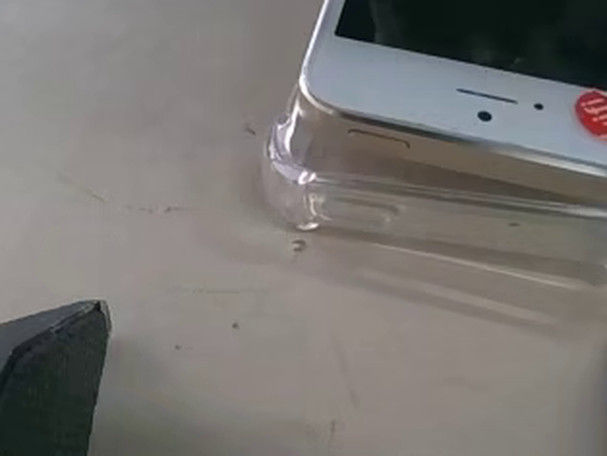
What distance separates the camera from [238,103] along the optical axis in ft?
0.44

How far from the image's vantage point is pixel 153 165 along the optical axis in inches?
4.96

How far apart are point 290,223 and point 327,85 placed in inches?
0.86

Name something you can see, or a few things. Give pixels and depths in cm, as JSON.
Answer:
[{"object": "case", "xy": [476, 201], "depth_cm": 11.3}]

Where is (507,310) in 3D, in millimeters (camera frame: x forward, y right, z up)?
(112, 30, -12)

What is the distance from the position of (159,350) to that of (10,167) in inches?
1.71

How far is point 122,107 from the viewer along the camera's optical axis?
5.28 inches

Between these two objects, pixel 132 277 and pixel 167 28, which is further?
pixel 167 28

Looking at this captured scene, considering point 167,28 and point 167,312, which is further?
point 167,28

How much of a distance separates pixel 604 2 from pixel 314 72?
0.05 metres

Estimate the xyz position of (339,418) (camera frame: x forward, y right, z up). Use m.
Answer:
(0.099, 0.005, -0.025)

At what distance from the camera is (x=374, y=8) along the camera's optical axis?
125 millimetres

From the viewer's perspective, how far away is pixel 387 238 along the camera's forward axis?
0.12m

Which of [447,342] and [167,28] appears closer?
[447,342]

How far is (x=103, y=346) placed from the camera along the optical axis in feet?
0.32

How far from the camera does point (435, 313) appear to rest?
11.1cm

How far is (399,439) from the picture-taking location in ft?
0.32
